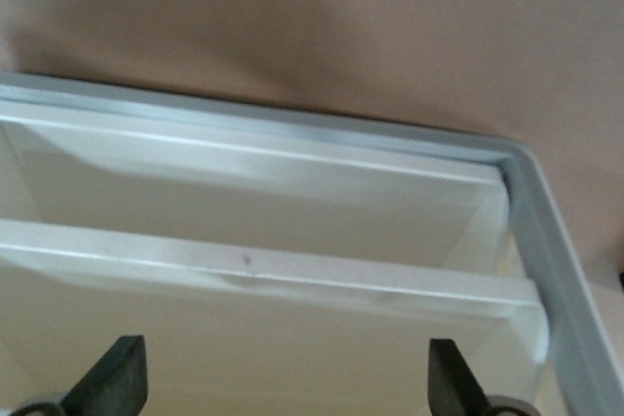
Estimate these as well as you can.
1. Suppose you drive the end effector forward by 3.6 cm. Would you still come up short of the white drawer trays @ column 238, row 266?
Nope.
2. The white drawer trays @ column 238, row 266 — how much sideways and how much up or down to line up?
Left by 2.0 cm and up by 2.9 cm.
